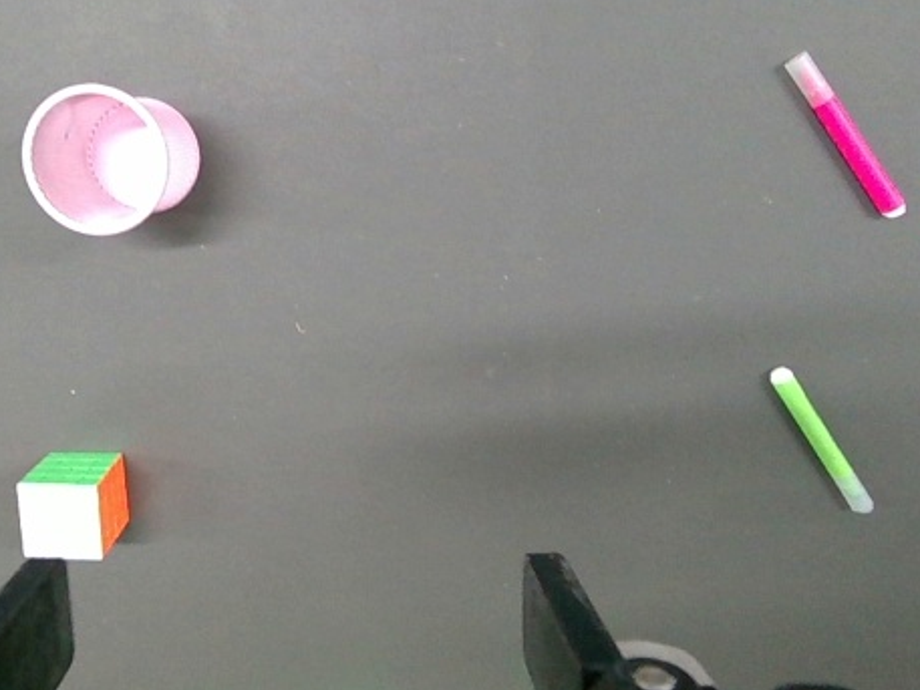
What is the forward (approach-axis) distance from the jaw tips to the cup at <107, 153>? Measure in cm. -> Projected onto the approach axis, the distance from the fingertips to the cup at <107, 153> comes to 38.7 centimetres.
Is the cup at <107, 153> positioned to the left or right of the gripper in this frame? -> In this image, the cup at <107, 153> sits on the gripper's left.
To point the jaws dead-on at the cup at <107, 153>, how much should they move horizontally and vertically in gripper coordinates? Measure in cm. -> To center the cup at <107, 153> on the tool axis, the gripper moves 15.7 centimetres left and 13.8 centimetres up.
